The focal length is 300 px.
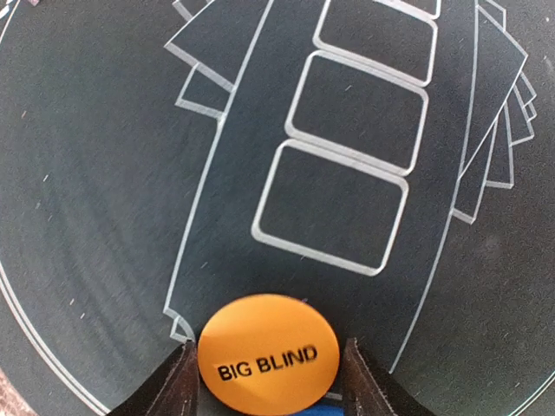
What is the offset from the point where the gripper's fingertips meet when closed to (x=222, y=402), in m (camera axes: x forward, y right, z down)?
(0.002, -0.018, 0.021)

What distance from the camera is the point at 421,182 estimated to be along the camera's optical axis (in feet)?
0.308

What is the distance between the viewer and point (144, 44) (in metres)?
0.096

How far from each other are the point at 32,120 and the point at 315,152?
4.72 inches

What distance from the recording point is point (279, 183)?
0.311 feet

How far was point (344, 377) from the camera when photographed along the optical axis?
0.090 meters

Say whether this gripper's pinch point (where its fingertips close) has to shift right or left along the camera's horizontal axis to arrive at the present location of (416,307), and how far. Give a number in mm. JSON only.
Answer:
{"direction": "right", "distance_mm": 52}

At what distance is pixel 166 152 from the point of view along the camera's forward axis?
9.6 centimetres

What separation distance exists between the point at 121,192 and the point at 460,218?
12.2 cm

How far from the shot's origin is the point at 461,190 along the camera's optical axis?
0.093m

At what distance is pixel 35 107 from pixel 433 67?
166 millimetres

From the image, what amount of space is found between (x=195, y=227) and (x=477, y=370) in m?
0.130

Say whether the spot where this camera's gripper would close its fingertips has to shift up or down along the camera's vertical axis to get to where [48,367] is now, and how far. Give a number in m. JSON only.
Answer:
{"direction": "down", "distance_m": 0.022}

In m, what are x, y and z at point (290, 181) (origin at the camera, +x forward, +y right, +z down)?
(0.095, 0.007, -0.009)

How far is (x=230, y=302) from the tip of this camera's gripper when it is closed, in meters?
0.025

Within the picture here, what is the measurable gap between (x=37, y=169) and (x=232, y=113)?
0.086 metres

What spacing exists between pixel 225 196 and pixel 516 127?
0.123m

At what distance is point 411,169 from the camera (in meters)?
0.094

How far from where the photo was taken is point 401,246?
0.308 ft

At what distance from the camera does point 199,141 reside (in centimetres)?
9.5

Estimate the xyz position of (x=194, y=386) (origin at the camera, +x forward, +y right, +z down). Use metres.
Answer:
(0.087, -0.026, 0.061)

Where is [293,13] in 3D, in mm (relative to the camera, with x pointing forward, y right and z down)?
(94, 9, -73)
